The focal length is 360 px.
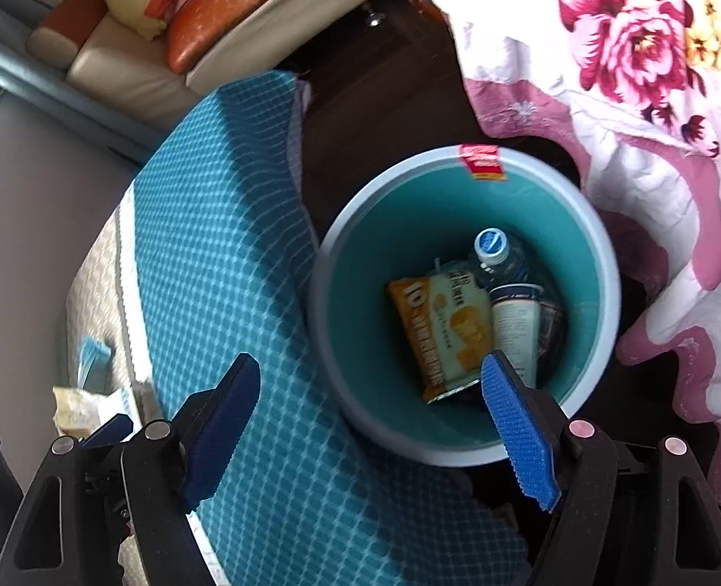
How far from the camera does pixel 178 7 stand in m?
0.868

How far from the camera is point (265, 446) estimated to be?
233 mm

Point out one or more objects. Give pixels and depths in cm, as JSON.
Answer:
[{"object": "teal trash bin", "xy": [582, 216], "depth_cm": 20.6}, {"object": "printed cup", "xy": [518, 324], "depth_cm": 34.2}, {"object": "yellow snack packet", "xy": [445, 333], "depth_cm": 36.0}, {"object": "plastic bottle", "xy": [494, 248], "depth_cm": 32.4}]

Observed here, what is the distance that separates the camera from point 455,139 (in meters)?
0.800

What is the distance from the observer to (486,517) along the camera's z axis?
0.858 ft

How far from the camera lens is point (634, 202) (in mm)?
274

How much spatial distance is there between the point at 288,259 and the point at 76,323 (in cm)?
50.1

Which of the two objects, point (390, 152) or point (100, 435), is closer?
point (100, 435)

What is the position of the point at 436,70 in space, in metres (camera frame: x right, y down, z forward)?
(0.212, -0.617, 0.849)

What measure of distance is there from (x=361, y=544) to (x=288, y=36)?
1.157 m

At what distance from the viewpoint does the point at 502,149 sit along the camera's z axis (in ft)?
0.786

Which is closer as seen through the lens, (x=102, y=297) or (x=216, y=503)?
(x=216, y=503)

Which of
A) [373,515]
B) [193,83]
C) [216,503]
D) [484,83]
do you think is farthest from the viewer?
[193,83]

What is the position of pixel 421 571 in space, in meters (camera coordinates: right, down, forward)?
(0.038, 0.182, 0.180)

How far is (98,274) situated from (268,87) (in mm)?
388

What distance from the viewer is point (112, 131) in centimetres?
84.2

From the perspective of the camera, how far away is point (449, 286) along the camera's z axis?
0.372 metres

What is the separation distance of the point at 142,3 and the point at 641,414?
5.673 feet
